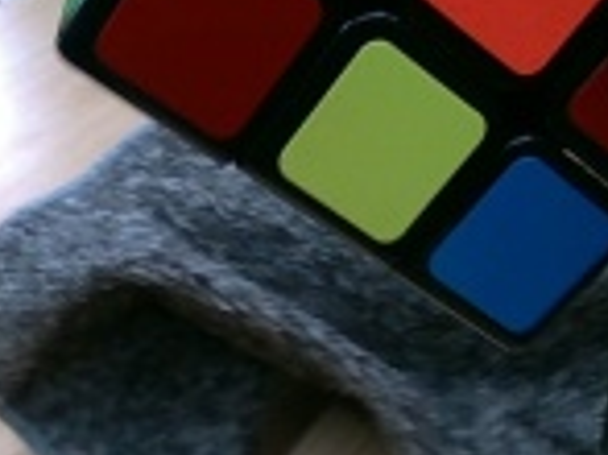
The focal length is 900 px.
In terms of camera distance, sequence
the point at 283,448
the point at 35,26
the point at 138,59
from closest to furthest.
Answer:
1. the point at 138,59
2. the point at 283,448
3. the point at 35,26

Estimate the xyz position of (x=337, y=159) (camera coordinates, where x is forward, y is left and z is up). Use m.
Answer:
(0.117, -0.004, 0.008)

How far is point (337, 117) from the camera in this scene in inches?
4.51

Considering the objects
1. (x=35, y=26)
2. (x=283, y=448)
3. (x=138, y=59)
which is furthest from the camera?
(x=35, y=26)

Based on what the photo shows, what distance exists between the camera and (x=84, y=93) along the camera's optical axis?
0.437 m

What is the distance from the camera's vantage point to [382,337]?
21.0cm

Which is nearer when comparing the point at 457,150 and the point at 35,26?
the point at 457,150

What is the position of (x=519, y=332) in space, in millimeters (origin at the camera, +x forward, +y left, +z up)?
(128, -30, -15)

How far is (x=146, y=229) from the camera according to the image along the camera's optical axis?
0.208 m

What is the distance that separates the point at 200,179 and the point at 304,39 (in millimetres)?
119

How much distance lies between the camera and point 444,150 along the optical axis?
0.386ft

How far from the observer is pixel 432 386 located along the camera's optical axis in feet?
0.669

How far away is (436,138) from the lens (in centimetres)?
11.7

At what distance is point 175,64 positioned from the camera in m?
0.110

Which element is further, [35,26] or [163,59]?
[35,26]

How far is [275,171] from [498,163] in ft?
0.093

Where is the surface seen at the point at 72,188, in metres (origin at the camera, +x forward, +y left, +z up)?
(0.225, 0.059, 0.010)

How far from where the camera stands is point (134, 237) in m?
0.203

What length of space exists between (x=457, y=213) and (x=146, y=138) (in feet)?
0.444

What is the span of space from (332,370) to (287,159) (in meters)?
0.087

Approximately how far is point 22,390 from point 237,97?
0.140 metres

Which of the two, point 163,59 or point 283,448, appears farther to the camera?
point 283,448

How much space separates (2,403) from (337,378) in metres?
0.090
